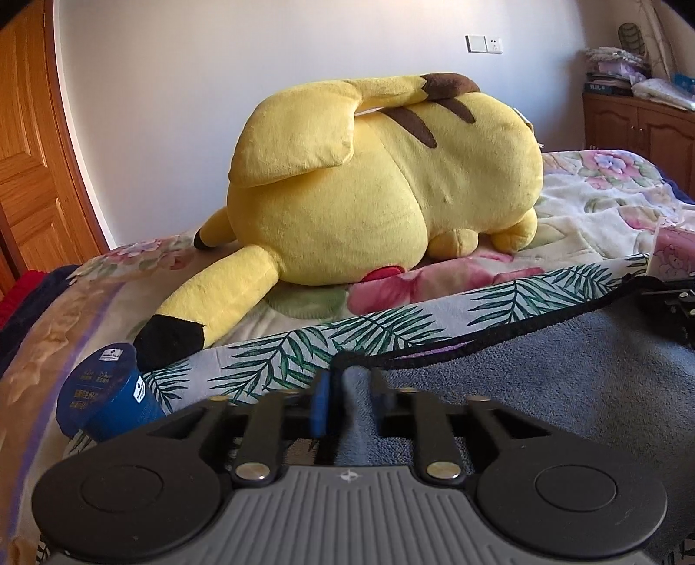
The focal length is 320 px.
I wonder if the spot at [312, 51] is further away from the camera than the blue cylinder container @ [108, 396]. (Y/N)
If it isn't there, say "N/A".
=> Y
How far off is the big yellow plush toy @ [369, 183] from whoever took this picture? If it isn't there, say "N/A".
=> 295 millimetres
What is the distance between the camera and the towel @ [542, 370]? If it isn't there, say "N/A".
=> 171 millimetres
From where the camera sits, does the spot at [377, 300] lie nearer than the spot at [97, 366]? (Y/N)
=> N
